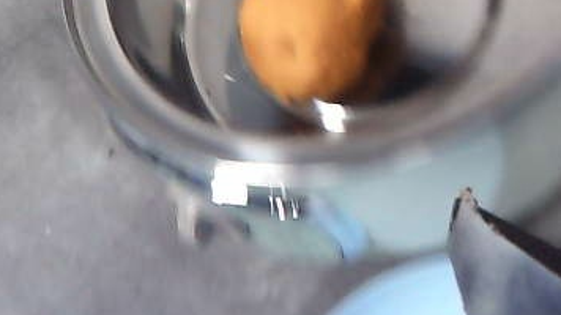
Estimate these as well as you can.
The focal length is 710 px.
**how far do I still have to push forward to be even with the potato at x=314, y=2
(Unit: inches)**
6.9in

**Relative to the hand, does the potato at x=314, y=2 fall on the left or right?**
right

